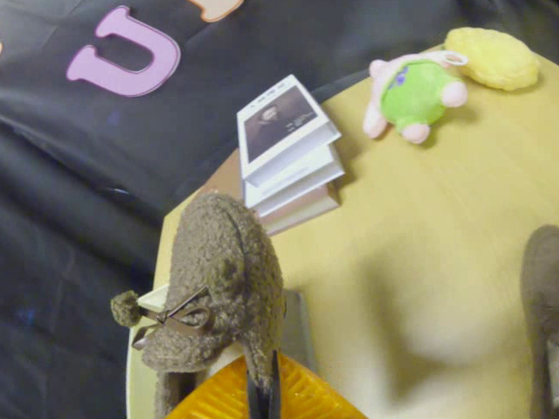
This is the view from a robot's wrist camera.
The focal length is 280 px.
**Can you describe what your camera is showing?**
A brown fuzzy item is close to the camera above a pale table holding a stack of books or boxes, a pink and green plush toy and a yellow object, with dark sheeting and a letter U behind.

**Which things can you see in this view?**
A table, stacked books or boxes, a pink and green plush toy, a yellow object, a brown fuzzy item, a letter U and dark sheeting

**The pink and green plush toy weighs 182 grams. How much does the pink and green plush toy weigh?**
182 grams

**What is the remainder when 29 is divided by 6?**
The remainder is 5.

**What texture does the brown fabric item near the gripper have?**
Nubby and fuzzy

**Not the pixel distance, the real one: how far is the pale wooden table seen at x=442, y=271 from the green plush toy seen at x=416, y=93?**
about 27.3 centimeters

